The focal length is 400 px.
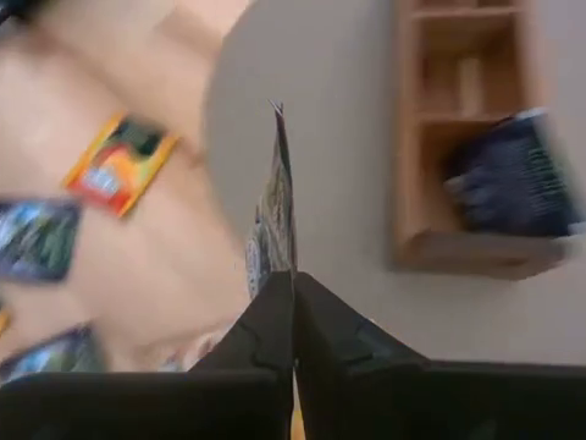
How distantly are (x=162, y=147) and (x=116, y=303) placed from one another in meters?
0.122

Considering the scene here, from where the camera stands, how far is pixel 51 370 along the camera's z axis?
0.244 metres

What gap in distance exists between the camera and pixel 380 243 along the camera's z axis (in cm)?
26.7

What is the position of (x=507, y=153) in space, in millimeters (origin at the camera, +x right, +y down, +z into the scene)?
(109, -34, 214)

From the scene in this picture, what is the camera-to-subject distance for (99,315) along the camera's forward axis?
0.861 ft

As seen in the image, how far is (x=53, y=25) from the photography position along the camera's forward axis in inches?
13.87

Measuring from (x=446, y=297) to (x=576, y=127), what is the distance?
0.148m

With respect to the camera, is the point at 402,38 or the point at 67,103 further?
the point at 67,103

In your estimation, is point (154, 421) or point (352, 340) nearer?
point (154, 421)

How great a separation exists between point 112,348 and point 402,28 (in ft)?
0.932

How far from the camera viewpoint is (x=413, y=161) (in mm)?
231

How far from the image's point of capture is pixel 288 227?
11.7 centimetres

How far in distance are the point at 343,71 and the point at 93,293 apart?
9.84 inches

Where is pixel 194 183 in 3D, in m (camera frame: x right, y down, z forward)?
(-0.074, -0.027, 0.290)

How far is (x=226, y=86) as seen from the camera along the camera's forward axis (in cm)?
31.5

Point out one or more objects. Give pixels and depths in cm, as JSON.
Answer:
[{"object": "dark blue sachet", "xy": [510, 171], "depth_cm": 21.3}, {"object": "pale sachet", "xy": [274, 209], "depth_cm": 12.4}]

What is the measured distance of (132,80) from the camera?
1.065 ft

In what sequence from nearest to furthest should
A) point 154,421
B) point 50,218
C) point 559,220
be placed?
point 154,421 → point 559,220 → point 50,218
